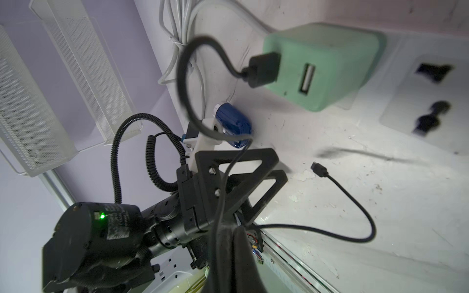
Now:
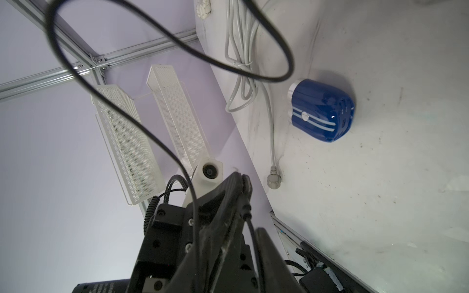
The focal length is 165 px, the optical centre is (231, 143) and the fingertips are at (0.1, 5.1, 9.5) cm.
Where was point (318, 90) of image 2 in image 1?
[234, 115]
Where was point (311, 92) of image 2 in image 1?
[229, 114]
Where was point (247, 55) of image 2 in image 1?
[185, 36]
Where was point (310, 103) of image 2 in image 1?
[227, 121]
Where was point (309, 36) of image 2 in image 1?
[240, 54]
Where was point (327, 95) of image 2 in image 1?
[238, 121]
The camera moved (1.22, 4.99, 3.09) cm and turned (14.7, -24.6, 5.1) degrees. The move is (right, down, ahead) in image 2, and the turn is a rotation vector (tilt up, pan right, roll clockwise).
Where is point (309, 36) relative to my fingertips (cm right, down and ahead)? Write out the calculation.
In image 1: (240, 54)
Lens distortion: small
Corrected for the turn = (240, 54) rotated by (-14.7, 24.6, -5.1) degrees = (306, 93)
Shift in y = 93 − 36 = 57 px
Pixels from centre = 93 − 143 = -50 px
Depth = (focal length × move down − pixels from centre × move ahead) / shift = (165 × 4.99 − (-50) × 3.09) / 57 = (823.35 − (-154.5)) / 57 = 977.85 / 57 = 17.2 cm
Right of the camera ≈ 8.1 cm
Down from the camera ≈ -10.5 cm
Offset = (right, down, depth) − fingertips = (8.1, -10.5, 17.2) − (0.1, 5.1, 9.5) = (8.0, -15.6, 7.7) cm
Between the fingers? no
